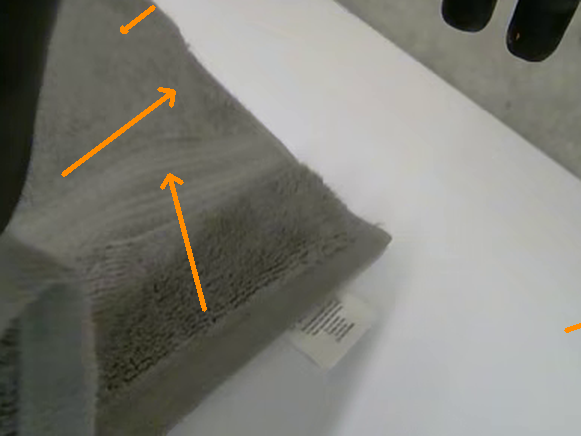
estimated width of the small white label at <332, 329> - 21 millimeters
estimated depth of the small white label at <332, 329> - 263 millimeters
